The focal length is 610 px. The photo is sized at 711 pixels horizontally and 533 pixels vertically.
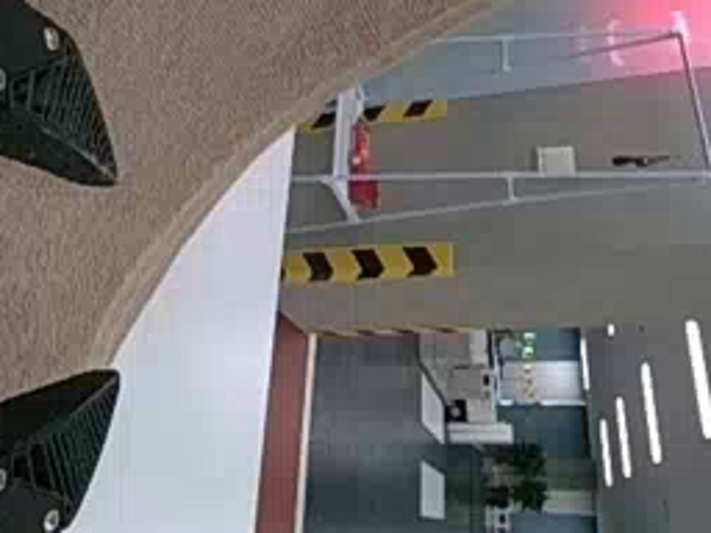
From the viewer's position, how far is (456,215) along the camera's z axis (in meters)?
2.122

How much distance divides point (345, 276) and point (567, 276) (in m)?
0.787

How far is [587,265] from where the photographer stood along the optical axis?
206.2cm

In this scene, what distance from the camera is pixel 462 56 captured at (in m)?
2.401

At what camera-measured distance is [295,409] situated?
2907 millimetres

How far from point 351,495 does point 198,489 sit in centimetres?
363.5

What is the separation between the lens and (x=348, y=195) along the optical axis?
80.07 inches

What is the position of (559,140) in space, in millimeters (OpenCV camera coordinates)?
(720, -447, 2164)

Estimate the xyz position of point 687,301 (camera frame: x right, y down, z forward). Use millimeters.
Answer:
(1261, 133, 2327)

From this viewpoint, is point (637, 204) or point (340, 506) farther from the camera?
point (340, 506)

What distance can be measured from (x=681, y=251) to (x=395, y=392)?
355.2 cm

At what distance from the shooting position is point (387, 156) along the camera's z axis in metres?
2.323

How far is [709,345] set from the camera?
5529mm

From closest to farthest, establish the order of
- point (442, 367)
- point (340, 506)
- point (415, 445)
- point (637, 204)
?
point (637, 204) < point (340, 506) < point (415, 445) < point (442, 367)

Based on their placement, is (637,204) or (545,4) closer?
(637,204)

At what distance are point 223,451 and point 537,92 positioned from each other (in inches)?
84.83

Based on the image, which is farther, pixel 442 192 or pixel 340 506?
pixel 340 506

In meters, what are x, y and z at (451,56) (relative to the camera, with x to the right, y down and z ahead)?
(0.378, -0.832, 2.417)

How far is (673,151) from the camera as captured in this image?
80.36 inches

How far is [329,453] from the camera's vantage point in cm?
335.1

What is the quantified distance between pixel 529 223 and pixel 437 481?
6.062 m

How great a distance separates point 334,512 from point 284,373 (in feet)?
3.604

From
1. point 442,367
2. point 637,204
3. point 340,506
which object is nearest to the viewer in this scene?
point 637,204
